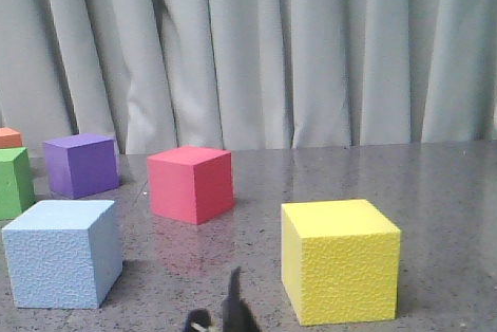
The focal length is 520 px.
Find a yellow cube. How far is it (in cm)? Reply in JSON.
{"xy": [340, 259], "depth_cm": 30.9}
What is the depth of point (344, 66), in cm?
74.5
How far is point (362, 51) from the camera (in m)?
0.74
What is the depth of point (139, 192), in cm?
60.4
